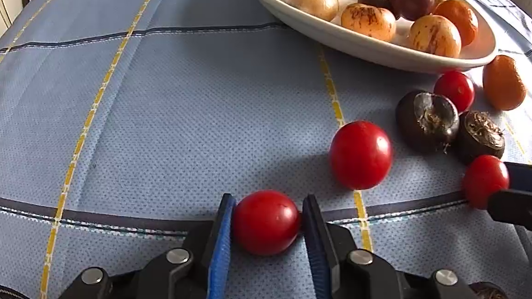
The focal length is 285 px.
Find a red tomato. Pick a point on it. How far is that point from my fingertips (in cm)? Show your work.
Where the fingertips would meet: pixel (267, 208), depth ≈ 13.1 cm
Red tomato: pixel (265, 222), depth ≈ 10.4 cm
Forward = object depth − fingertip depth = 10.4 − 13.1 = -2.7 cm
Right of the fingertips ≈ -0.1 cm
Down from the fingertips ≈ -0.1 cm
Straight-line distance = √(forward² + right² + down²) = √((-2.7)² + (-0.1)² + (-0.1)²) = 2.7 cm
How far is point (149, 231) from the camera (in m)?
0.119
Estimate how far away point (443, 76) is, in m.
0.164
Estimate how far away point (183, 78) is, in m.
0.183
